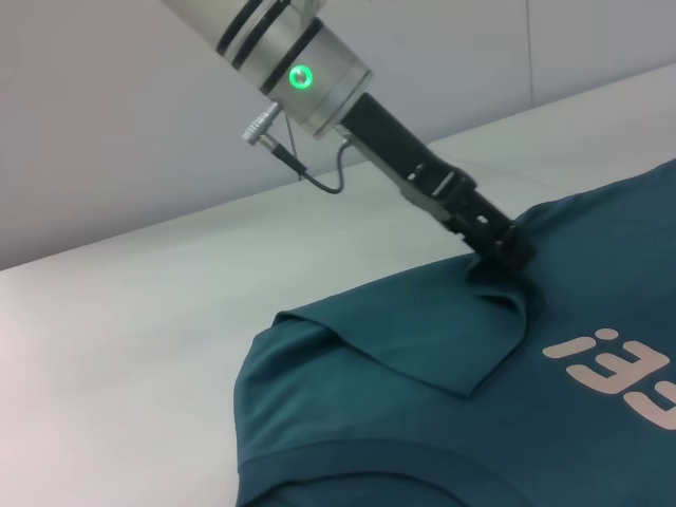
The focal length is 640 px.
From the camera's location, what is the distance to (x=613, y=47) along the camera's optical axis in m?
1.02

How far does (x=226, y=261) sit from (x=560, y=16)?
25.67 inches

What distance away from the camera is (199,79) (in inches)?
32.03

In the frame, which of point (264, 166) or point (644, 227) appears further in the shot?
point (264, 166)

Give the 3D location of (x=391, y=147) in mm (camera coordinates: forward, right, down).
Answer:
(456, 34, -77)

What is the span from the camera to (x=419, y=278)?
1.722 ft

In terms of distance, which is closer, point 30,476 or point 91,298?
point 30,476

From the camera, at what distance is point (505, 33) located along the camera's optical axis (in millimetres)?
945

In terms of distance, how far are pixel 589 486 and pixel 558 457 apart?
0.91 inches

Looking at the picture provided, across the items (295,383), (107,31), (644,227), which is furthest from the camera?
(107,31)

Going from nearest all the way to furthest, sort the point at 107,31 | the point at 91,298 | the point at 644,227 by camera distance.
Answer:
the point at 644,227 < the point at 91,298 < the point at 107,31

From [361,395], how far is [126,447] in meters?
0.15

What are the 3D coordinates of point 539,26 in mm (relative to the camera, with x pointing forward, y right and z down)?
(961, 290, -340)

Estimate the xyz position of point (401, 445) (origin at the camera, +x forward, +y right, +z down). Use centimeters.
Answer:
(35.6, 3.2, 10.5)

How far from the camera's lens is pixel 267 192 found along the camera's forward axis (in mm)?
855

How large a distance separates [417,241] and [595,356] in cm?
24.5

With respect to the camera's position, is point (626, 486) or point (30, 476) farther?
point (30, 476)

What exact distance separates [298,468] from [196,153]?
578 millimetres

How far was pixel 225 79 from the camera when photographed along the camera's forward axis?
0.83 metres

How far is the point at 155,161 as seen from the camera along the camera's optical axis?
2.717ft

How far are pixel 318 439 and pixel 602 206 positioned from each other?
0.37 m

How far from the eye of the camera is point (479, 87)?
958mm

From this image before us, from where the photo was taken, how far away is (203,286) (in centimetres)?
61.4
